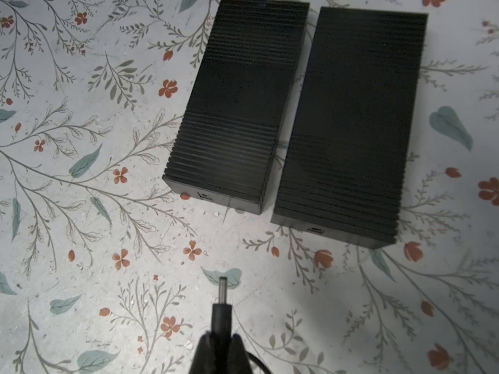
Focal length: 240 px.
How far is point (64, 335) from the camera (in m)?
0.175
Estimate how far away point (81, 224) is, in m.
0.191
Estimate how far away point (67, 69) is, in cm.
22.8
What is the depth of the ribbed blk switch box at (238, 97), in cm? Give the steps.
Real size ≈ 6.5 cm
Edges: (193, 87), (284, 109)
Size in the image = sqrt((284 - 193)^2 + (109 - 87)^2) = 94 px
Depth = focal length * real size / size in the image = 240 * 6.5 / 94 = 16.6 cm
